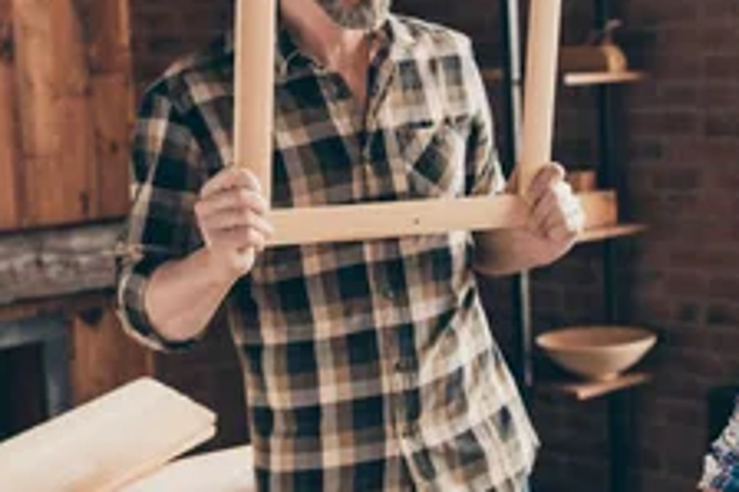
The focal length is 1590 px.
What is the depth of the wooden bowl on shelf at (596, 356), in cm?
428.1
